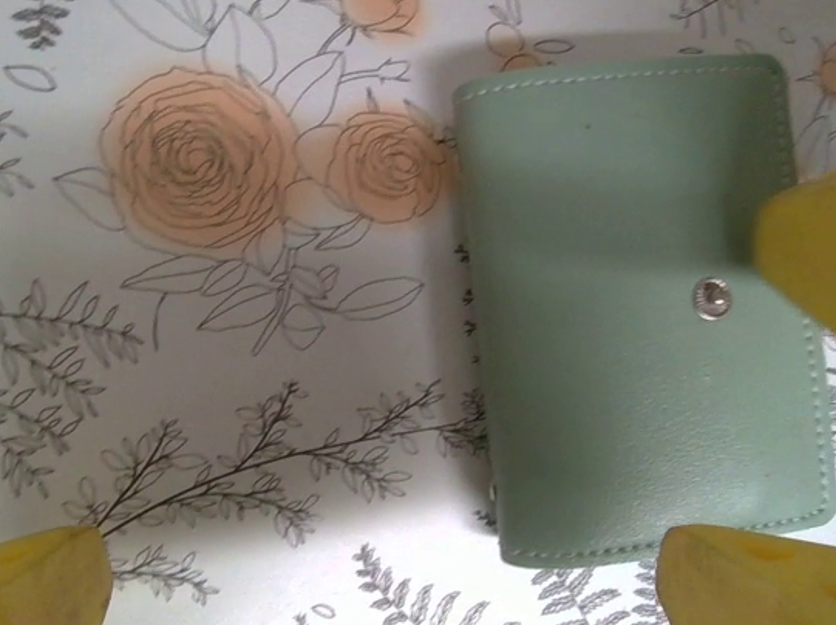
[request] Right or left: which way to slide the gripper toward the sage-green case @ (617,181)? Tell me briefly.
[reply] The sage-green case is positioned to the gripper's right.
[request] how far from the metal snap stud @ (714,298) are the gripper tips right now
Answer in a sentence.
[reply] The straight-line distance between the gripper tips and the metal snap stud @ (714,298) is 8.7 cm.
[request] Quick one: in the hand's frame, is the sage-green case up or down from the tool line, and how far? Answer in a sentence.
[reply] Viewed through the wrist-mounted camera, the sage-green case is displaced vertically from the gripper's boresight by 4.4 cm up.
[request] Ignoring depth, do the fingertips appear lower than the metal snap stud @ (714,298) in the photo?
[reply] Yes.
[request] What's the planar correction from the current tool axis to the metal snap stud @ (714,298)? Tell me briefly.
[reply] You'd move 6.8 cm right and 2.1 cm up.
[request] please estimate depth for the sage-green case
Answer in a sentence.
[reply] The sage-green case has a depth from the camera of 12.8 cm.
